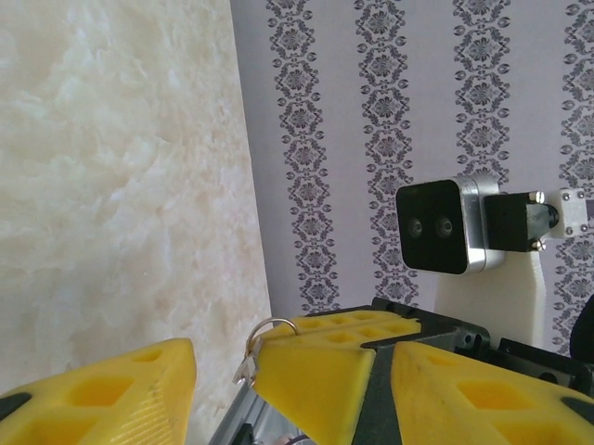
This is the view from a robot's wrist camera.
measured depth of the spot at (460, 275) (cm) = 16.4
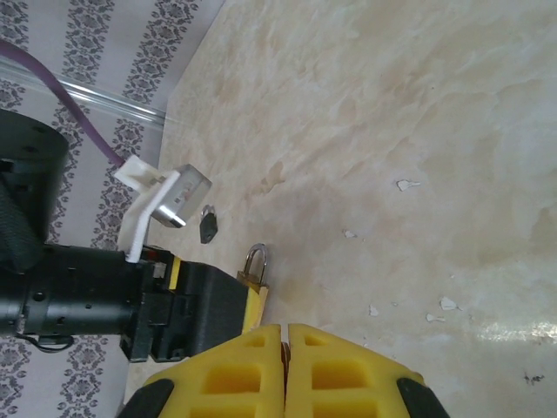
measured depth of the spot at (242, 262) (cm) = 36.1
